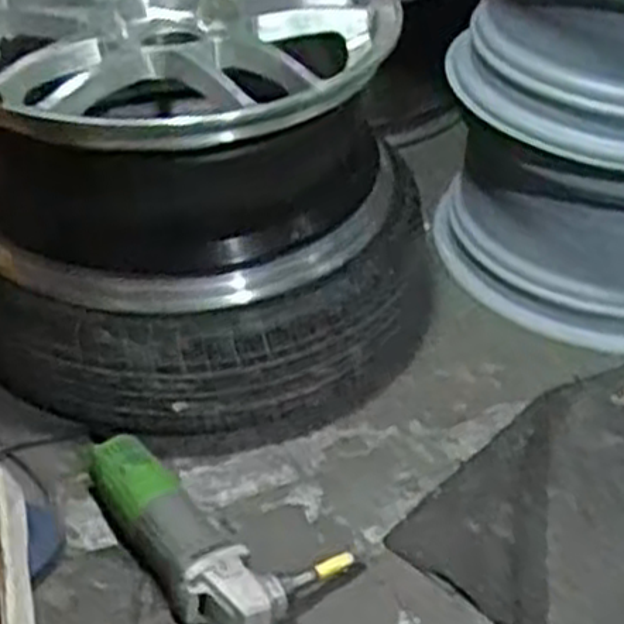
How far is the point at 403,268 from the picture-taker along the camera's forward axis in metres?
1.055

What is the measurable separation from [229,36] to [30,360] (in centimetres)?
38.5

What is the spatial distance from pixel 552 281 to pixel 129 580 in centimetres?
59.3

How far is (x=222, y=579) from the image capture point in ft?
2.733

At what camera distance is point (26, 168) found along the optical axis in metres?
0.917

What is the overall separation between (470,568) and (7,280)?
51.5cm

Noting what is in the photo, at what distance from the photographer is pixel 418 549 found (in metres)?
0.922

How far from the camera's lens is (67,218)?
94.1cm

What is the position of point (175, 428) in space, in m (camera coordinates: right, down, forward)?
(-0.134, 0.114, 1.032)

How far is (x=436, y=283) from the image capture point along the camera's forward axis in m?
1.247

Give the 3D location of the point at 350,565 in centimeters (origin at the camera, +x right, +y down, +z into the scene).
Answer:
(3.4, 21.8, 90.7)

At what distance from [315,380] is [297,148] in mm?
243

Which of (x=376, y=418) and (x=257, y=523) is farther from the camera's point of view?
(x=376, y=418)

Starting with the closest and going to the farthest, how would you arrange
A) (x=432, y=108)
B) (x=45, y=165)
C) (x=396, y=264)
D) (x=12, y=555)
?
(x=12, y=555), (x=45, y=165), (x=396, y=264), (x=432, y=108)

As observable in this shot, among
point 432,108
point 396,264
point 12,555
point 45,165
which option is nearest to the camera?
point 12,555

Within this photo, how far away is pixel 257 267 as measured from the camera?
3.226ft

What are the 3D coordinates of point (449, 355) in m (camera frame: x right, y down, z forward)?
(0.157, 0.049, 1.181)

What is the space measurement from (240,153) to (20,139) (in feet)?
0.625

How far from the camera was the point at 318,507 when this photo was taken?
965 mm

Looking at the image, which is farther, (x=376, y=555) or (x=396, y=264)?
(x=396, y=264)

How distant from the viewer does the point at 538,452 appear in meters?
1.014

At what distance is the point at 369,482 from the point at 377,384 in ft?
0.454

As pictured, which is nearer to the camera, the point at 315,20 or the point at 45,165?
the point at 45,165
